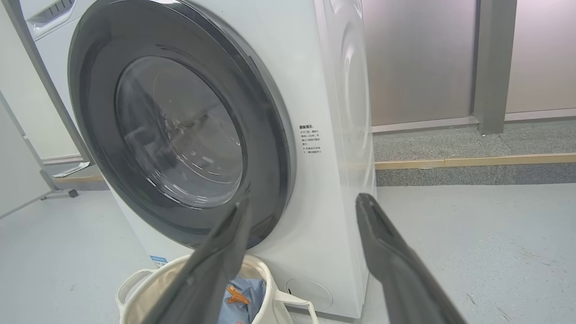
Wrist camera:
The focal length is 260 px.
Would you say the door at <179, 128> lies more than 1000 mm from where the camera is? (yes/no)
no

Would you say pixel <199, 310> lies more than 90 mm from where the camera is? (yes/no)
no

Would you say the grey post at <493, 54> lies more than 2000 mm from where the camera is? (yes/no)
no

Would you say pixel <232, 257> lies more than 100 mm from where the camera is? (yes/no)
no

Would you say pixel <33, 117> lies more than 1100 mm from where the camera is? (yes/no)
yes

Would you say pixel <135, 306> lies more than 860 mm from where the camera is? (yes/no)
no

